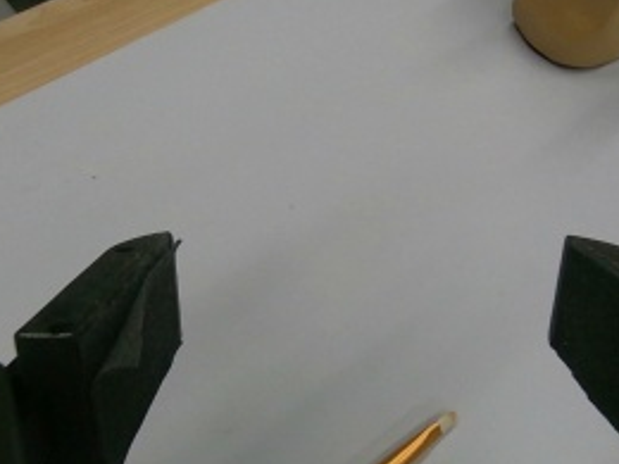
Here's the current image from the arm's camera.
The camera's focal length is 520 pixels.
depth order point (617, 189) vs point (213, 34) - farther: Point (213, 34)
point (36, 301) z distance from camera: 22 centimeters
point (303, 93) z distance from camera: 28 centimeters
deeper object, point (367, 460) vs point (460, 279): Point (460, 279)
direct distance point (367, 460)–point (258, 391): 5 centimeters
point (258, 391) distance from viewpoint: 20 centimeters
